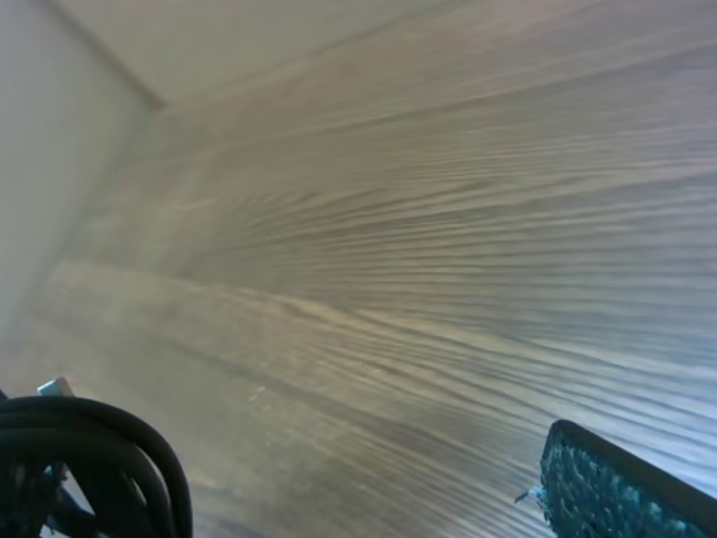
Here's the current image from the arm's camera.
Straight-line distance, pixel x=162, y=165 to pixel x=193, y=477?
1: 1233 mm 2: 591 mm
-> 2
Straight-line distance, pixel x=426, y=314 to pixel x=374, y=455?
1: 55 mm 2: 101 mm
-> 2
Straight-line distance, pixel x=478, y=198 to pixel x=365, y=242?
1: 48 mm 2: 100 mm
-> 2
